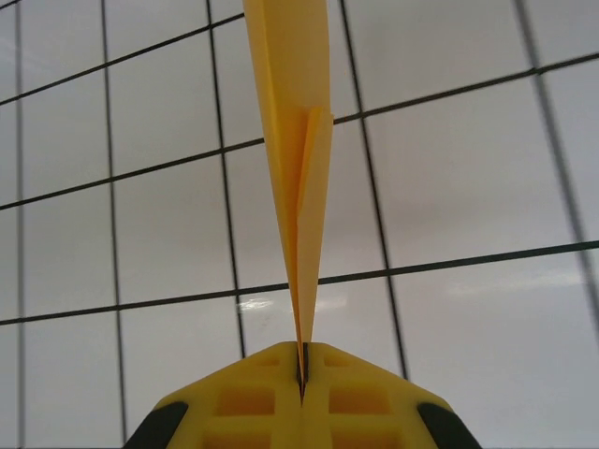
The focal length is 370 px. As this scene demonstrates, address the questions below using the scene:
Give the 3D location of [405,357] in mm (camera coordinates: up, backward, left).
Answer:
(-75, -211, -62)

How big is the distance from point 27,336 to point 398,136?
327 mm

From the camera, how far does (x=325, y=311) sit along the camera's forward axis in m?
0.227

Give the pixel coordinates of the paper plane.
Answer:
(299, 168)

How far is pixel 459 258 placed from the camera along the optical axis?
0.208 metres

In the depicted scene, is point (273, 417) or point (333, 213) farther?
point (333, 213)

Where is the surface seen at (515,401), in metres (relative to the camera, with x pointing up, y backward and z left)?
(-0.092, -0.192, -0.114)

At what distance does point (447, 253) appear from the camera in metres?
0.210

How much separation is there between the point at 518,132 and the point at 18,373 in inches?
15.86

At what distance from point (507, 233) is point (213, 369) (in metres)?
0.200

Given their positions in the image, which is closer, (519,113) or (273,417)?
(273,417)

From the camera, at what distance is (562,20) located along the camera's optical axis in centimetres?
20.5

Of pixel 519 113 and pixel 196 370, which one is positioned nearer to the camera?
pixel 519 113

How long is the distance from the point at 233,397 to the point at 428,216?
17.5 cm

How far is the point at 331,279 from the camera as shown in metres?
0.228

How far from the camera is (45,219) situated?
30.9cm

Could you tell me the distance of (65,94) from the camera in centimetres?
31.9

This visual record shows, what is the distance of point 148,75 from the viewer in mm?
292
